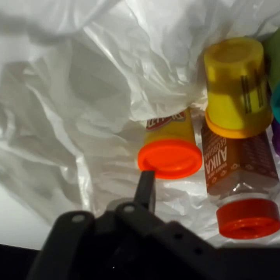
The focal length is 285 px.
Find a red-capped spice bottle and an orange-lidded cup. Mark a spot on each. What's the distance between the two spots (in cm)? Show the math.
Red-capped spice bottle: pixel (241, 171), depth ≈ 20.2 cm
Orange-lidded cup: pixel (173, 155), depth ≈ 21.5 cm
Offset across the image ≈ 4.9 cm
Depth offset = 21.5 − 20.2 = 1.3 cm
Total distance = √(offset across the image² + depth offset²) = √(4.9² + 1.3²) = 5.1 cm
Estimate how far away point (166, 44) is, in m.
0.188
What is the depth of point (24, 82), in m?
0.136
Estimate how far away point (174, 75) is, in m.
0.205
